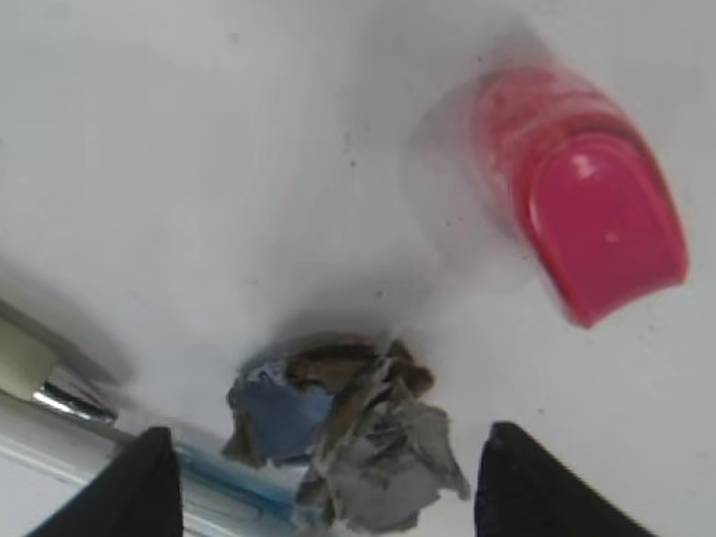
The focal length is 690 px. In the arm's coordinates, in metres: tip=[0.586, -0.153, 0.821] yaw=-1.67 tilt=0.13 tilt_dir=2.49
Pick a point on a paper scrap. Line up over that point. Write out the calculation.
Paper scrap: pixel (342, 431)
Where the gripper would land: (325, 444)
Offset right in the picture ~ 0.004 m
Offset up in the picture ~ 0.003 m
Picture right, in the arm's axes = (cos(yaw), sin(yaw)) = (cos(-1.67), sin(-1.67)) = (-0.099, -0.995)
Picture up, in the arm's axes = (-sin(yaw), cos(yaw)) = (0.995, -0.099)
Move = offset right * picture right + offset up * picture up = 0.004 * (-0.099, -0.995) + 0.003 * (0.995, -0.099) = (0.003, -0.004) m
New position = tip + move = (0.586, -0.153) + (0.003, -0.004) = (0.589, -0.157) m
Distance to move = sqrt(0.003**2 + (-0.004)**2) = 0.005 m
Lined up before moving (within 0.02 m)? 0.005 < 0.02, so yes
